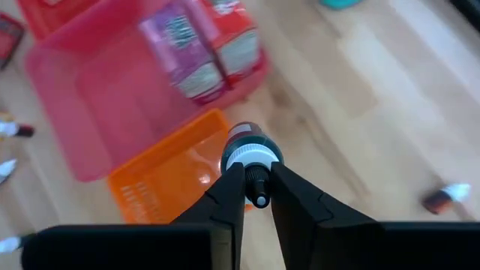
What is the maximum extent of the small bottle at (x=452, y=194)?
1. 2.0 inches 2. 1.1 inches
1. 2.0 inches
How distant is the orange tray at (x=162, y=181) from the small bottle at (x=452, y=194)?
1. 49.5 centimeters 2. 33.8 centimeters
2. 33.8 centimeters
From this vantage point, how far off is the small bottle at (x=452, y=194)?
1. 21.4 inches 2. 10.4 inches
2. 10.4 inches
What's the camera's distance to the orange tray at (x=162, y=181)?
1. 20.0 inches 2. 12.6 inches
2. 12.6 inches
